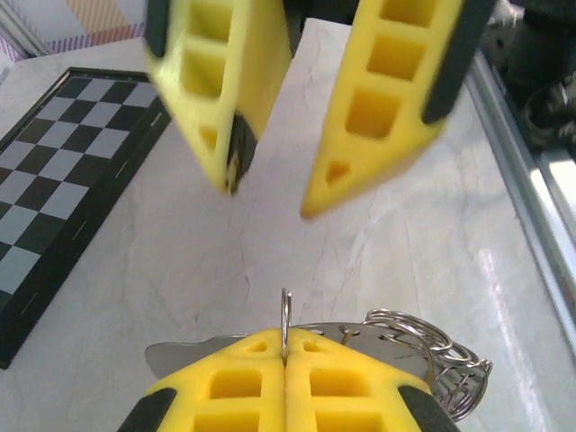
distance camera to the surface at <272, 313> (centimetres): 30
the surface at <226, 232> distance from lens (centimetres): 35
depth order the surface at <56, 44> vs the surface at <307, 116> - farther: surface at <56, 44>
